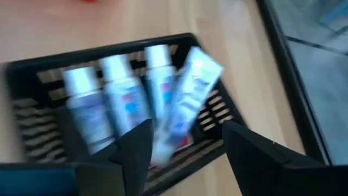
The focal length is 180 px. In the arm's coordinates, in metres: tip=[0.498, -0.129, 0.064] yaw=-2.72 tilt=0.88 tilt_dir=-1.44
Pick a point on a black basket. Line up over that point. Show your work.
Black basket: at (32, 109)
Where the gripper would land: (170, 140)
Gap right in the image ≈ -0.099 m
Gap up in the image ≈ 0.014 m
Image right, in the arm's axes = (cos(yaw), sin(yaw)) = (cos(-2.72), sin(-2.72)) = (-0.912, -0.409)
Image up, in the arm's axes = (-sin(yaw), cos(yaw)) = (0.409, -0.912)
Move = gap right × image right + gap up × image up = -0.099 × (-0.912, -0.409) + 0.014 × (0.409, -0.912) = (0.096, 0.028) m
New position = tip + move = (0.498, -0.129) + (0.096, 0.028) = (0.594, -0.101) m
Length of the move = √(0.096² + 0.028²) = 0.100 m
Lined up already (within 0.02 m)? 0.100 ≥ 0.02, so no
